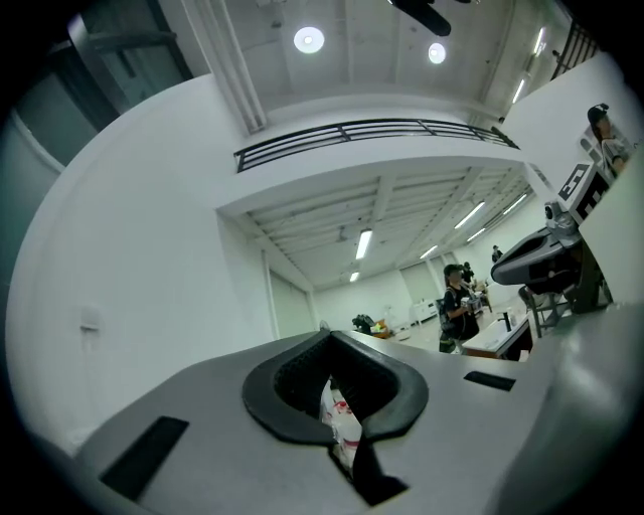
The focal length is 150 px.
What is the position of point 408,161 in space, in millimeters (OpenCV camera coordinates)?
(894, -1045, 1380)

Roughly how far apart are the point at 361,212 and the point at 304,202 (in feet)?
3.402

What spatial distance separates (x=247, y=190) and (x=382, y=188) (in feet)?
5.543

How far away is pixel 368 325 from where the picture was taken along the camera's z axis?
496.1 cm

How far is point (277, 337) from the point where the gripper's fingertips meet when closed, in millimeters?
2208

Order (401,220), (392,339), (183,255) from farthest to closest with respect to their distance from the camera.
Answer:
1. (392,339)
2. (401,220)
3. (183,255)

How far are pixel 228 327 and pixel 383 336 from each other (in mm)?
5631

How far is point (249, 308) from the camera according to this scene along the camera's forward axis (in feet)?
5.131

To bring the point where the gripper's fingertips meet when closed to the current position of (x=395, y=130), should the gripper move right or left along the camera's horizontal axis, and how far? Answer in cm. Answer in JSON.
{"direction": "right", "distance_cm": 109.5}

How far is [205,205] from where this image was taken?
46.85 inches

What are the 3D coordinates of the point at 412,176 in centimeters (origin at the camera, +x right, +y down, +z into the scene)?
(129.0, -121.1, 194.6)

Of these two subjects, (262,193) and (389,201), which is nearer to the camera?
(262,193)

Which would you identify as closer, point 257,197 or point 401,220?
point 257,197

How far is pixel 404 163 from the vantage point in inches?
55.07

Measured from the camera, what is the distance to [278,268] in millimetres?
3246

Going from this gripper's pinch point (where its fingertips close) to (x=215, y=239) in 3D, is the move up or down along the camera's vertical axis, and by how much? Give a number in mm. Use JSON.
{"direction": "up", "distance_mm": 221}

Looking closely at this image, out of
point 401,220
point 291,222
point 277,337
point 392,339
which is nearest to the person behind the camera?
point 277,337

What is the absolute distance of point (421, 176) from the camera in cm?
197.0

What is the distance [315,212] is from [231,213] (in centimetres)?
118.2

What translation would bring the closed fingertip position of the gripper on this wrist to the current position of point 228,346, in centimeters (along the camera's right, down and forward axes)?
(-80.8, 68.7, 92.3)

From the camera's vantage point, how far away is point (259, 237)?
83.21 inches

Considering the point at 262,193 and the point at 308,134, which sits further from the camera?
the point at 308,134

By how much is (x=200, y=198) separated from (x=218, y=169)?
2.148ft

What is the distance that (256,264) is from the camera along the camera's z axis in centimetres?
208.2

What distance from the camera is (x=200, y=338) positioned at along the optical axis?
0.792 m

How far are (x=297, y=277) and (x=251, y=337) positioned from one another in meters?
2.821

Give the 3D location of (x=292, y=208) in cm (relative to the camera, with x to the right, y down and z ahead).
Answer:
(-46.6, -68.3, 205.2)
